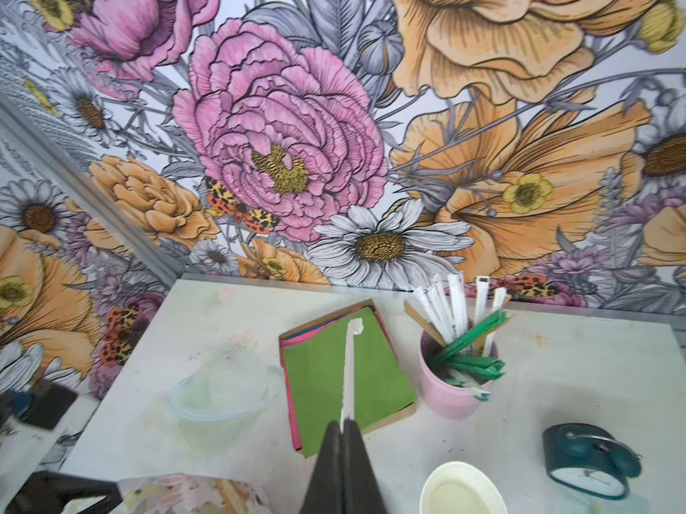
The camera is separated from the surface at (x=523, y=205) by 0.430 m.
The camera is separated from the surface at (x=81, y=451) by 0.581 m.
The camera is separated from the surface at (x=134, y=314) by 0.767 m.
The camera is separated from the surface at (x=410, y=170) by 0.435 m.
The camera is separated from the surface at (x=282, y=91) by 0.399 m.
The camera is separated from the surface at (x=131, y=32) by 0.390 m.
